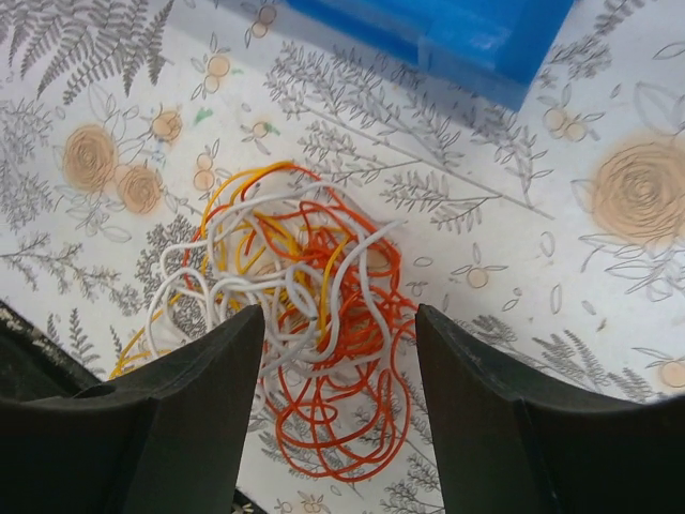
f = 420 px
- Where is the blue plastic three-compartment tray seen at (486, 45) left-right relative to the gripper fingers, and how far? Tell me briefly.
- 0.048 m to the right.
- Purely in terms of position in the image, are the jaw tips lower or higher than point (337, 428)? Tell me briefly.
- The jaw tips are higher in the image.
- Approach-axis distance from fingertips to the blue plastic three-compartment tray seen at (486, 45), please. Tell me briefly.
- Something like 0.059 m.
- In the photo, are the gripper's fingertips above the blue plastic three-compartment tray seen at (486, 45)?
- No.
